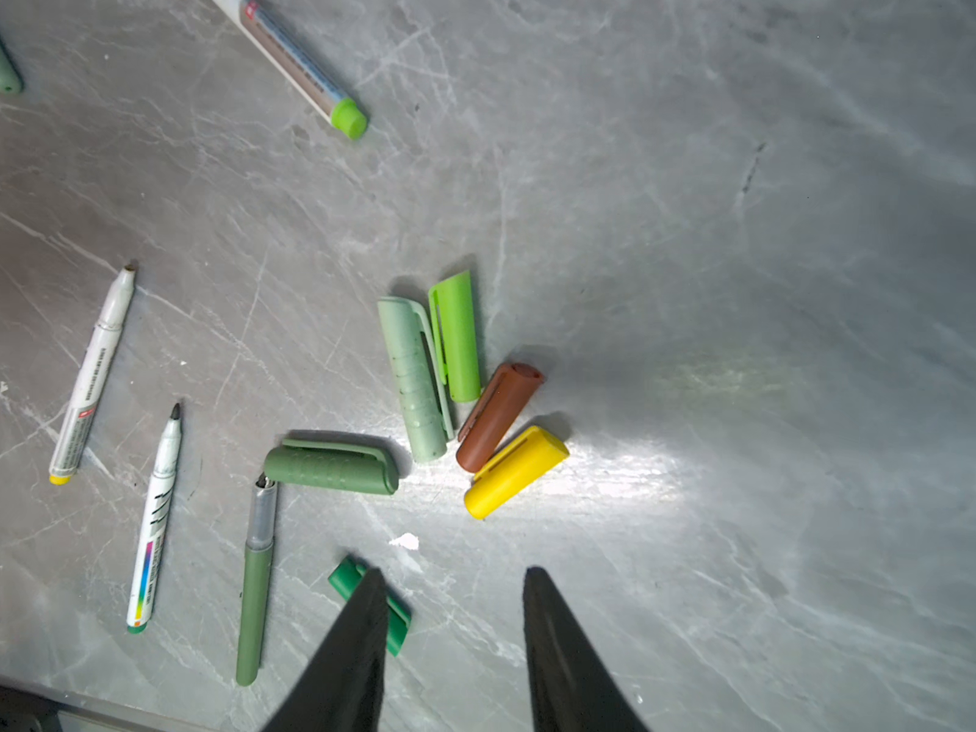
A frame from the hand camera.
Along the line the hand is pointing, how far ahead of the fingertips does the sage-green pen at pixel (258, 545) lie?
Around 6.8 centimetres.
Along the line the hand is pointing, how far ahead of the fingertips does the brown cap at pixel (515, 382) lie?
Around 5.7 centimetres.
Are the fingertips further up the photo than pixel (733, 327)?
No.
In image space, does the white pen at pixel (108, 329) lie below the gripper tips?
No.
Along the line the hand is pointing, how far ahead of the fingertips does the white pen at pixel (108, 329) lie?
Around 11.1 centimetres.
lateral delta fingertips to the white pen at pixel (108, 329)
Left: 16.2 centimetres.
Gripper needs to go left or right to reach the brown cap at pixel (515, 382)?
Right.
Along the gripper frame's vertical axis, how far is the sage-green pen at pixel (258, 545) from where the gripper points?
Down: 6.7 centimetres.
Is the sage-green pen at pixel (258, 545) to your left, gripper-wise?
Yes.
